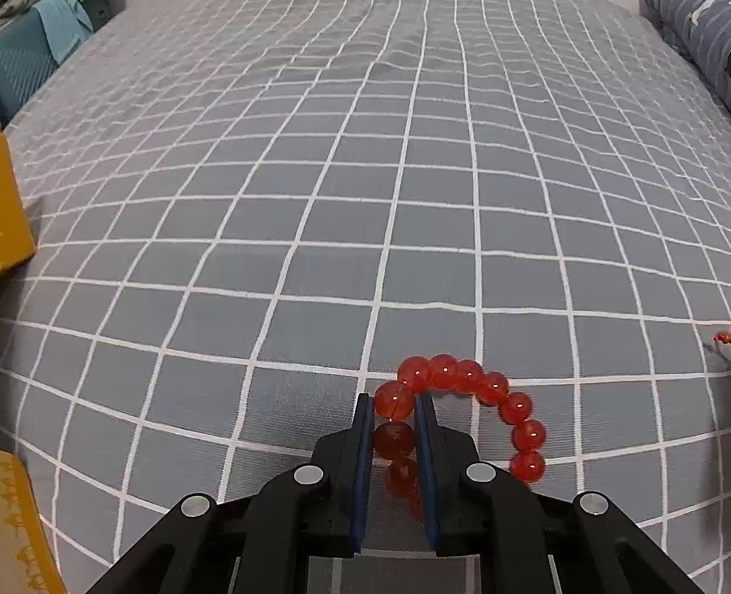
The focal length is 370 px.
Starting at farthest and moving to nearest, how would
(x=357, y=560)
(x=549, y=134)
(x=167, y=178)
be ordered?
(x=549, y=134)
(x=167, y=178)
(x=357, y=560)

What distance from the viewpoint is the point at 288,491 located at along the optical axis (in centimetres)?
6.7

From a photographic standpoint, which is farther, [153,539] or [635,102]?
[635,102]

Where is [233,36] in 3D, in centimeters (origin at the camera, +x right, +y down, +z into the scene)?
(-21.3, -40.7, 44.0)

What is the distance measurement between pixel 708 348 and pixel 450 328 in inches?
6.68

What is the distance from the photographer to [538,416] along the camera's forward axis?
5.52 inches

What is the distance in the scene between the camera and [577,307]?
170 millimetres

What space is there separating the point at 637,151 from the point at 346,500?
38.8 cm

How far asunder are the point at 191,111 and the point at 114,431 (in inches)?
12.15

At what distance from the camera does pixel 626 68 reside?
0.398 m

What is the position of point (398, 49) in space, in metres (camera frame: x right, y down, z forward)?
(0.034, -0.298, 0.367)

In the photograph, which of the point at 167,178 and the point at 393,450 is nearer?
the point at 393,450

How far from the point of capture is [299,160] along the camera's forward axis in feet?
0.796

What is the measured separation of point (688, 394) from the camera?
135mm

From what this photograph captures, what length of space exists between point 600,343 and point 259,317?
171 mm

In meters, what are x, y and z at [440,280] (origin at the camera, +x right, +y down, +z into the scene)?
(0.038, -0.008, 0.182)

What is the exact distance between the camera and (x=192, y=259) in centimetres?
19.4

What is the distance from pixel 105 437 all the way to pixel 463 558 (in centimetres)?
16.9

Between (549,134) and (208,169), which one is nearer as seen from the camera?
(208,169)

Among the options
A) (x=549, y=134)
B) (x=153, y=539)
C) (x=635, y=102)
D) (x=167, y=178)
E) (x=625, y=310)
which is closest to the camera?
(x=153, y=539)

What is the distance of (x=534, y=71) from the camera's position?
1.159ft

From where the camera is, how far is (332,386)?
0.152m

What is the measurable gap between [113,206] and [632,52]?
0.803 m
